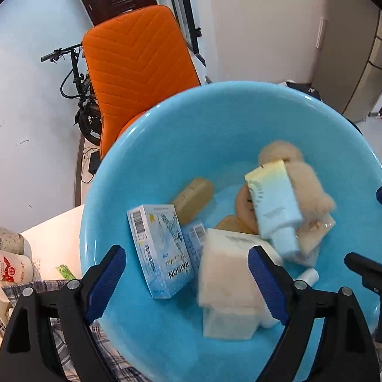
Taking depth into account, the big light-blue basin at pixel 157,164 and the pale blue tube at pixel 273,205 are 0.12 m apart.
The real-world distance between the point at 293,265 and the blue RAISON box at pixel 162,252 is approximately 0.16 m.
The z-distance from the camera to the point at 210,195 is 0.22 m.
